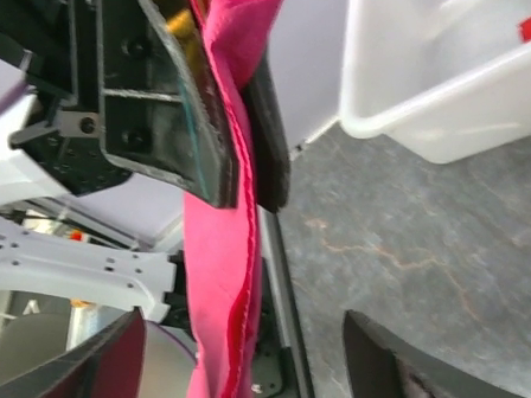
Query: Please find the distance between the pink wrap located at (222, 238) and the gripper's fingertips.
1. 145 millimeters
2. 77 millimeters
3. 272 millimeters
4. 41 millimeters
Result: 4
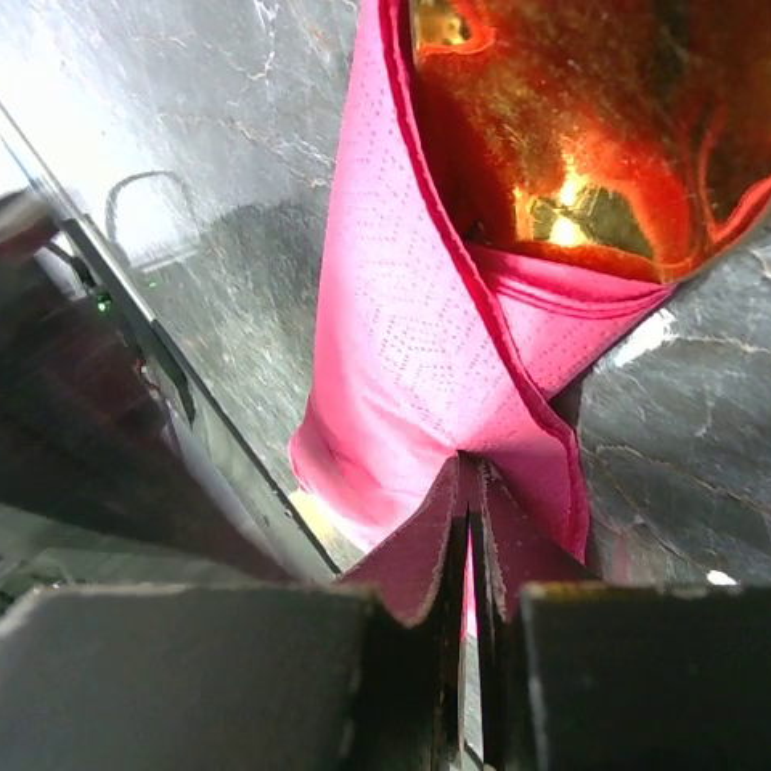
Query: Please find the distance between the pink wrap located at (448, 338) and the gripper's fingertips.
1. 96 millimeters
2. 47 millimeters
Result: 2
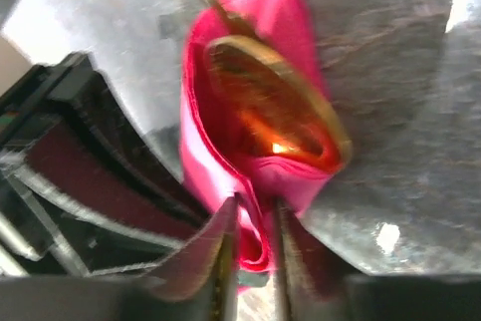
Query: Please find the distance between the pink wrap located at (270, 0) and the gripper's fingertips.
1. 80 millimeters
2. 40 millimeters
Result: 1
